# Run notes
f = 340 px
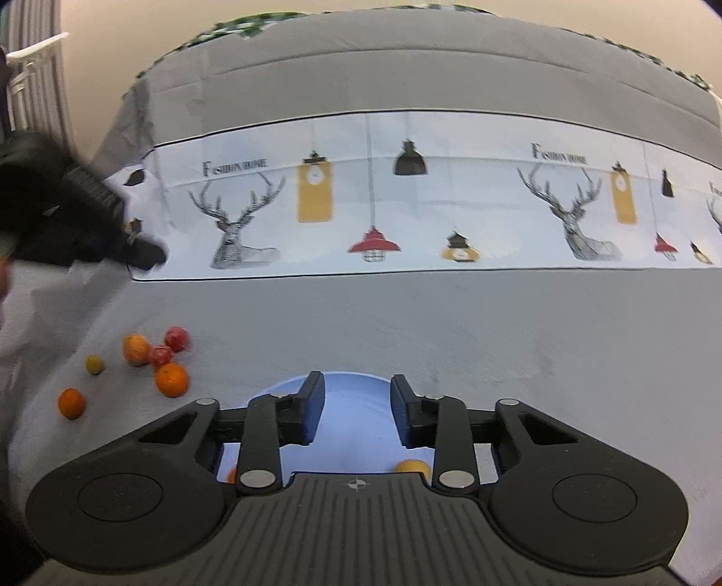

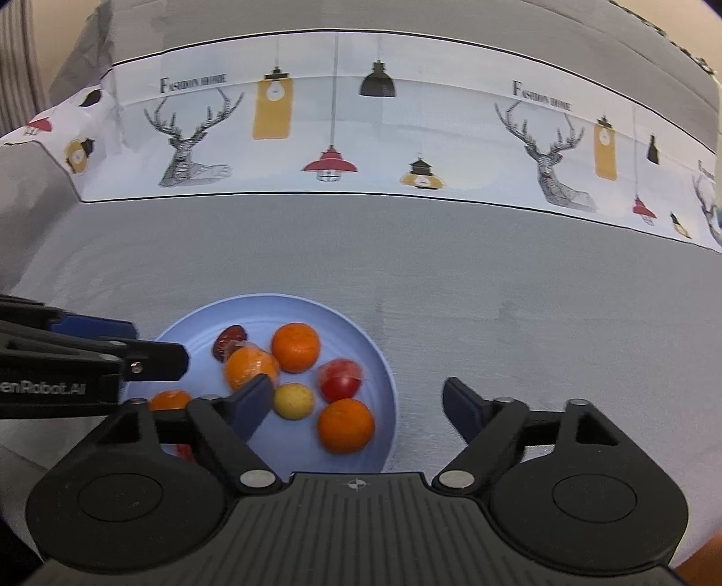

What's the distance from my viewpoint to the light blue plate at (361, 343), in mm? 257 millimetres
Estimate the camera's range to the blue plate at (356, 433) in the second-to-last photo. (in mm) 279 millimetres
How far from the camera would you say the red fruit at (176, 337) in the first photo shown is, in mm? 374 millimetres
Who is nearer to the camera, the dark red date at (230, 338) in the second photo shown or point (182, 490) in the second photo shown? point (182, 490) in the second photo shown
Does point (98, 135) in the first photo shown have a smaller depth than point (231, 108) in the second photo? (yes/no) no
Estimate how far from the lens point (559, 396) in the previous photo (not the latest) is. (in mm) 288 millimetres
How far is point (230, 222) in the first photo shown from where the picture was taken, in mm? 591 millimetres
